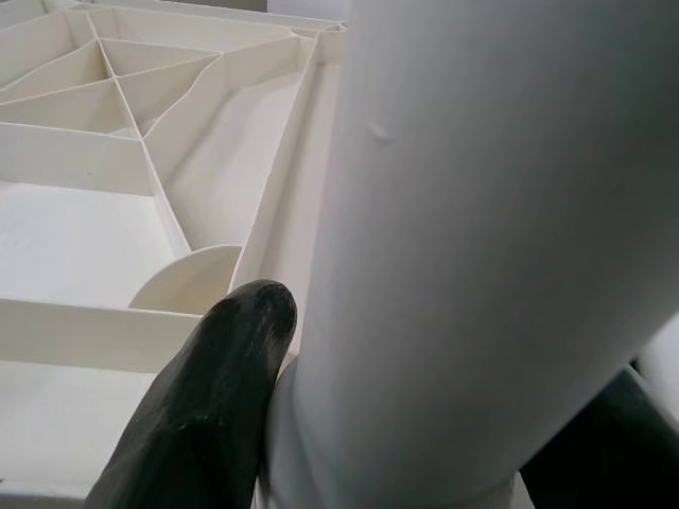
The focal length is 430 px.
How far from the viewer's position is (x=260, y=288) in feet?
0.271

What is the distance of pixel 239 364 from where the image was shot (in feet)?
0.205

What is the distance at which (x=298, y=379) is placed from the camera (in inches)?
2.64

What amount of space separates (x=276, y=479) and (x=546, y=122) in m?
0.059

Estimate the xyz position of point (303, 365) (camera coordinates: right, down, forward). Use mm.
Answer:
(-5, 18, 66)

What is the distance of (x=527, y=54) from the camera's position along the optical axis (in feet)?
0.132

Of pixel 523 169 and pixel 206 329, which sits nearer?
pixel 523 169

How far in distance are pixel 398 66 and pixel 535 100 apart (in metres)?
0.014

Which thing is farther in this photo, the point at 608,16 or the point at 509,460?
the point at 509,460

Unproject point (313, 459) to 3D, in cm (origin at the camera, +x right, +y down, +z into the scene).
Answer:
(-0.4, 3.1, 6.2)

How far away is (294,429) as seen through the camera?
6.4cm

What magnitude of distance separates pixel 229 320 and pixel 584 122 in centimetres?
5.5

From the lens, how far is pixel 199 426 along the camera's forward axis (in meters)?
0.056

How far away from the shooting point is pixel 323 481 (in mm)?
62

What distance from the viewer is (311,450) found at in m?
0.062

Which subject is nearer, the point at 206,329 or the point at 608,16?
the point at 608,16

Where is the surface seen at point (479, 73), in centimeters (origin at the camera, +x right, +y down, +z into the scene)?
(1.4, -1.7, 4.2)

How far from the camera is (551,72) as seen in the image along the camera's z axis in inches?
1.60

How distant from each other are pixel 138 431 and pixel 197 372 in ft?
0.034

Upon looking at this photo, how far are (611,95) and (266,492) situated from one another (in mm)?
67

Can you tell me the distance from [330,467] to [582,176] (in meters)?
0.049
